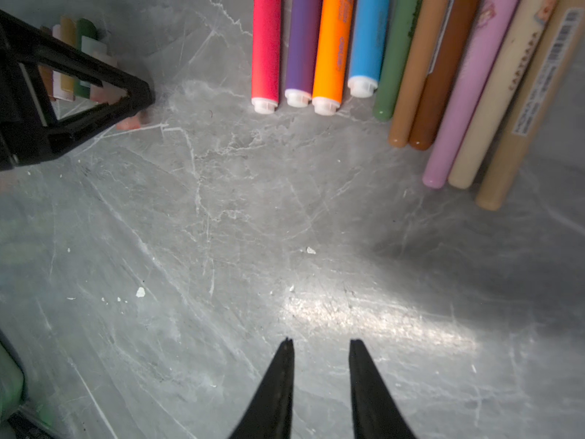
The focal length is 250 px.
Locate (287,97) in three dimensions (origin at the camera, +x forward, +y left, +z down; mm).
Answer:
(134, 2, -63)

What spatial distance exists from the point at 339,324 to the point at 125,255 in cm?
20.7

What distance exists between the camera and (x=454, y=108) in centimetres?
9.8

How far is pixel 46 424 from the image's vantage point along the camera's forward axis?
37.2 centimetres

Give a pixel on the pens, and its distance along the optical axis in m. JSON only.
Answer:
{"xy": [332, 57], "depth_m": 0.119}

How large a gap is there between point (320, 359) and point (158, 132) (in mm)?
198

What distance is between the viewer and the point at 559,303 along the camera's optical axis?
9.5 centimetres

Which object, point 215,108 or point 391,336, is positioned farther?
point 215,108

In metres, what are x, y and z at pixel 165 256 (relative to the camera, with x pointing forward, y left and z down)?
(0.218, 0.103, 0.028)

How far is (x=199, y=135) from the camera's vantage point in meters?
0.185

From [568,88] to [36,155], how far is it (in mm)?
252

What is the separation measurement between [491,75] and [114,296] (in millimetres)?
329

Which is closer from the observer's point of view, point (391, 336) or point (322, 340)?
point (391, 336)

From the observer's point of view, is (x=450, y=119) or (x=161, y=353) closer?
(x=450, y=119)

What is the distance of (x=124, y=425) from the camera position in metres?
0.279

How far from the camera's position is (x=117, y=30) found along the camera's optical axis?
0.216m

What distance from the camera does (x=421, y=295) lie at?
12.3 centimetres

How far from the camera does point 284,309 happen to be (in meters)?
0.166
